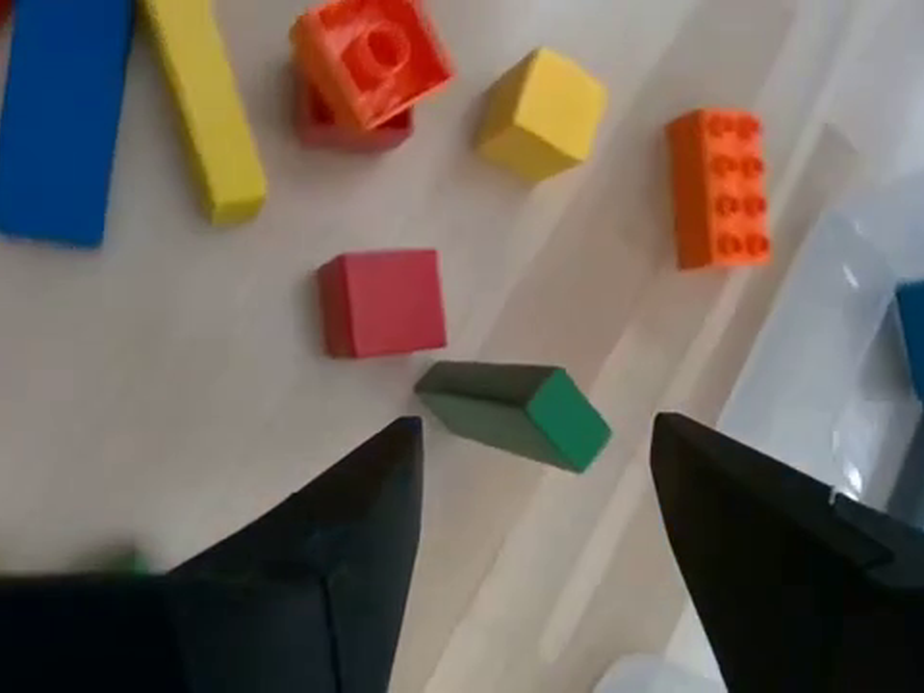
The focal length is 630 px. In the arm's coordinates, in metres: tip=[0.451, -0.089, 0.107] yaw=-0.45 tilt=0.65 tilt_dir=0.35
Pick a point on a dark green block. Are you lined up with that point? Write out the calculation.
Dark green block: pixel (518, 416)
Going straight down, the gripper lands at: (352, 430)
Offset right in the picture ≈ 0.022 m
Offset up in the picture ≈ 0.006 m
Picture right, in the arm's axes = (cos(yaw), sin(yaw)) = (cos(-0.45), sin(-0.45)) = (0.900, -0.435)
Picture up, in the arm's axes = (-sin(yaw), cos(yaw)) = (0.435, 0.900)
Move = offset right × picture right + offset up × picture up = 0.022 × (0.900, -0.435) + 0.006 × (0.435, 0.900) = (0.022, -0.004) m
Target = tip + move = (0.451, -0.089) + (0.022, -0.004) = (0.473, -0.093) m
Length of the move = √(0.022² + (-0.004)²) = 0.022 m
Lined up (within 0.02 m)? 0.022 ≥ 0.02, so no
